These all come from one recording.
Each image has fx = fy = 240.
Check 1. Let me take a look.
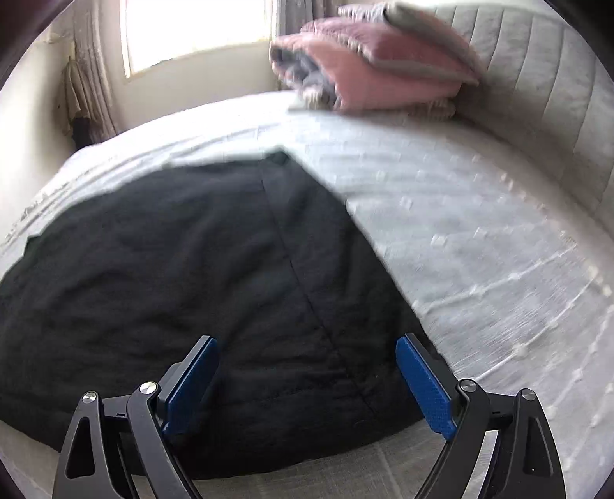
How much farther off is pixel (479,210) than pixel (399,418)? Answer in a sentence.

The front-to-back separation from pixel (399,418) back to pixel (479,210) is 6 in.

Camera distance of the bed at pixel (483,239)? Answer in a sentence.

Measured from the camera, the bed at pixel (483,239) is 9 in away.

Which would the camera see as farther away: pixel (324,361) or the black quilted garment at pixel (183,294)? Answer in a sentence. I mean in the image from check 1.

Of the pair pixel (324,361) and the black quilted garment at pixel (183,294), the one farther out is the black quilted garment at pixel (183,294).

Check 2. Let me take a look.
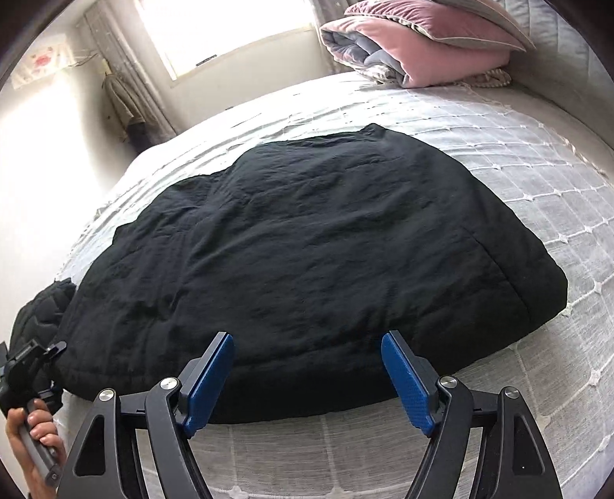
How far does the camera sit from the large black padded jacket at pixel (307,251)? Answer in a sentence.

Looking through the camera, the large black padded jacket at pixel (307,251) is about 7 in away.

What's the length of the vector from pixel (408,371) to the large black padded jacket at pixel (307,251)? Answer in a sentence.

The actual distance between pixel (408,371) and the large black padded jacket at pixel (307,251) is close to 5 in.

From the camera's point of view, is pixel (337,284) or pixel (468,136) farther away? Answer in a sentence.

As for pixel (468,136) and pixel (337,284), the farther away is pixel (468,136).

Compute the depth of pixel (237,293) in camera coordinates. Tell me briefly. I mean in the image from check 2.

From the lens, pixel (237,293) is about 7 in away.

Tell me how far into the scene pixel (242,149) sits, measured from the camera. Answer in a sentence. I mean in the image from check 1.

From where the picture was taken, pixel (242,149) is about 16 in away.

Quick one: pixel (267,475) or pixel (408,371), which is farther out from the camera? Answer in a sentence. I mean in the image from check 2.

From the camera's viewpoint, the farther of pixel (408,371) and pixel (267,475) is pixel (267,475).

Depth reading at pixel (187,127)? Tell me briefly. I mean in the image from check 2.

The depth of pixel (187,127) is 84 in.

